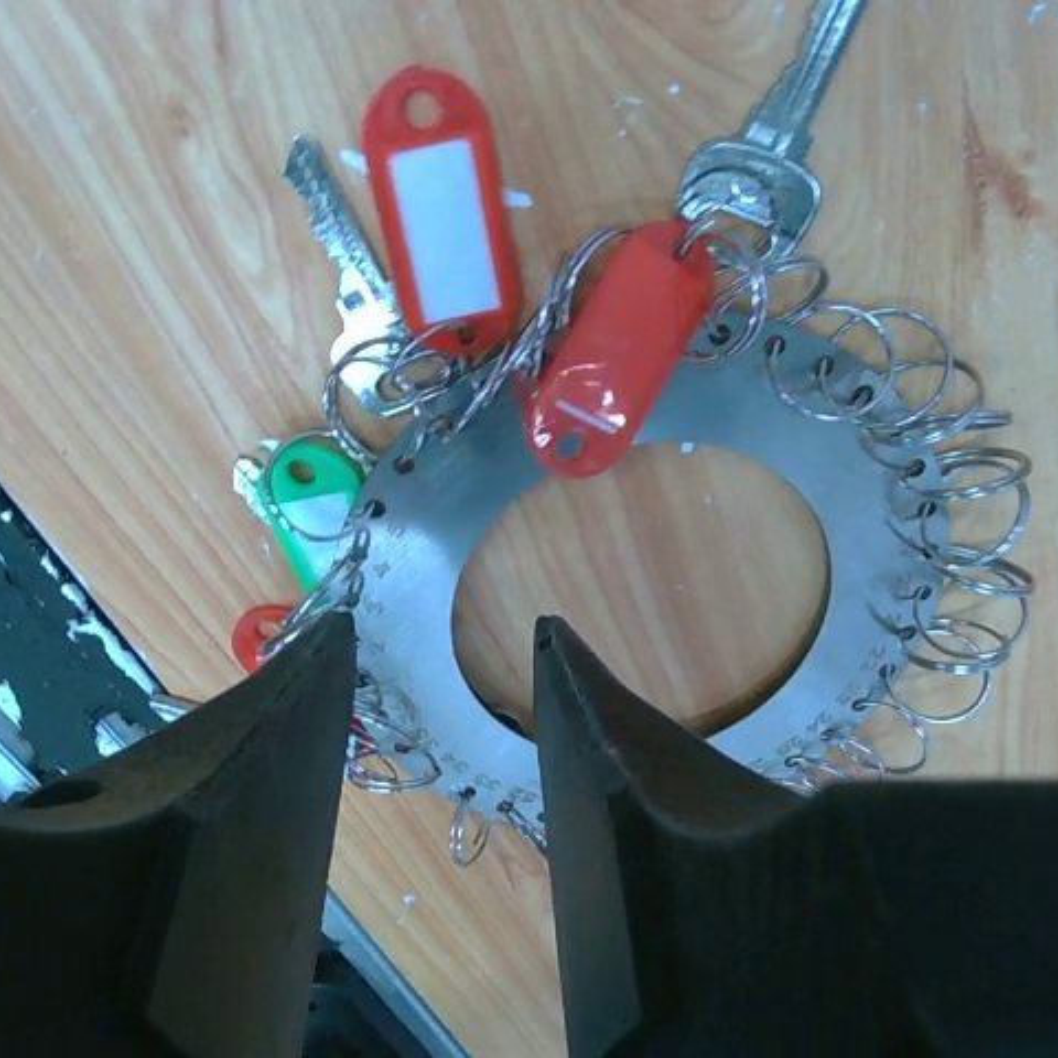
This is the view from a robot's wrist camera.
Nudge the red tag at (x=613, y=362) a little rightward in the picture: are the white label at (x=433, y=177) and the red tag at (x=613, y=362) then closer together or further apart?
further apart

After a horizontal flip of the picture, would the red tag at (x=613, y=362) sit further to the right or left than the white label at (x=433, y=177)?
left

